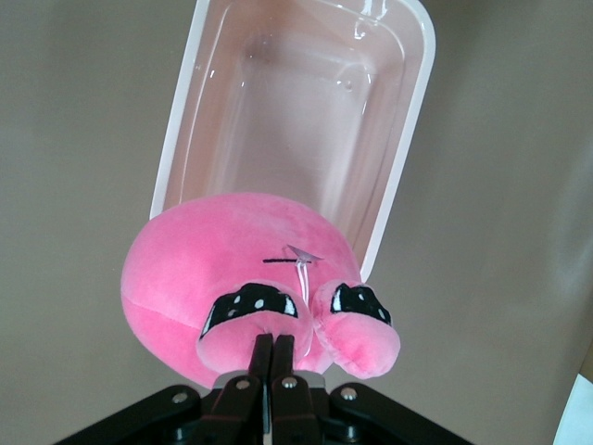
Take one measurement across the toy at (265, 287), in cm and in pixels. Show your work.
True size ≈ 14.0 cm
Opposite edges: (121, 296), (359, 282)
Size in pixels = √((359 − 121)² + (296 − 282)²) = 238 px
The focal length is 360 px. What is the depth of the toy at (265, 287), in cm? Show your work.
Distance = focal length × true size ÷ size in pixels = 360 × 14.0 ÷ 238 = 21.2 cm
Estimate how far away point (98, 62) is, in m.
0.47
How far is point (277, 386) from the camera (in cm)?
11.6
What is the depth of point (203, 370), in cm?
19.2
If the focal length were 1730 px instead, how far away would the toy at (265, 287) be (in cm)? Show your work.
Distance = focal length × true size ÷ size in pixels = 1730 × 14.0 ÷ 238 = 101.8 cm
